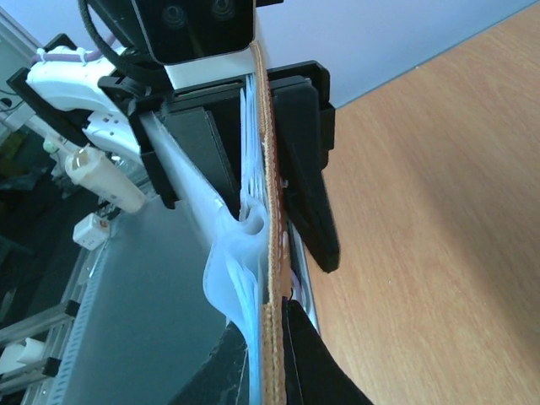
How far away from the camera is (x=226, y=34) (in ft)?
0.427

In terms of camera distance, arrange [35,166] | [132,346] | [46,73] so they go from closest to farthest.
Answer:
[46,73]
[132,346]
[35,166]

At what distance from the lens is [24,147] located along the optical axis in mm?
4062

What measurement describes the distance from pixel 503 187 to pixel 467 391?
226 mm

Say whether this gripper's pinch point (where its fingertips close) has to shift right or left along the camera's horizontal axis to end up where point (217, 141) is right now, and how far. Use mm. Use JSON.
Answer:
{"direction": "left", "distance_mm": 21}

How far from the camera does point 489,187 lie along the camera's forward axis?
38.9 centimetres

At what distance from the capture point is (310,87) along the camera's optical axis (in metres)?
0.144

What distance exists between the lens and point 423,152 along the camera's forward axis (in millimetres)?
470

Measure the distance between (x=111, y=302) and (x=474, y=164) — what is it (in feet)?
2.144

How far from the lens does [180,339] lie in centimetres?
49.4

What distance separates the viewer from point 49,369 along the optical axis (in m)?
0.590

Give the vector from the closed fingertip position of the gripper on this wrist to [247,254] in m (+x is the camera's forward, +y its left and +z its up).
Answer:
(-0.002, 0.006, 0.019)

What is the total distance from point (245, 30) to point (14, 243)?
12.853 ft

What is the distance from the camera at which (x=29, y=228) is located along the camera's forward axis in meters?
3.653

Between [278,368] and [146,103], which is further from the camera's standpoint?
[146,103]

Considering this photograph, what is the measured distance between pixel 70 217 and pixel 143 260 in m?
3.100

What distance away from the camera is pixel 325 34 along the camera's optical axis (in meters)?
0.610

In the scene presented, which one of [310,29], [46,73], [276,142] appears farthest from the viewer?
[310,29]

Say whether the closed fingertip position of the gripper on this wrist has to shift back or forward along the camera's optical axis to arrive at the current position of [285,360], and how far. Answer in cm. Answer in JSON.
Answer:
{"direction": "back", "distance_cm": 3.0}

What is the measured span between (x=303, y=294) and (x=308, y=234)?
0.319 metres

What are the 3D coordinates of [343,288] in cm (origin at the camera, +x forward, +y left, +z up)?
(41.1, -9.5, -10.9)

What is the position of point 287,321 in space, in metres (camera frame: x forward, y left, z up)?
(0.076, -0.004, -0.028)

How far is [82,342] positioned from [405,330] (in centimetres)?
57.3

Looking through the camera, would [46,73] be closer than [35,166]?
Yes

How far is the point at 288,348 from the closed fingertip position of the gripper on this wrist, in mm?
30

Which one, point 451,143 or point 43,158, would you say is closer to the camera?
point 451,143

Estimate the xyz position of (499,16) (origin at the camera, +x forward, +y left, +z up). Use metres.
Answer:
(0.605, -0.426, 0.338)
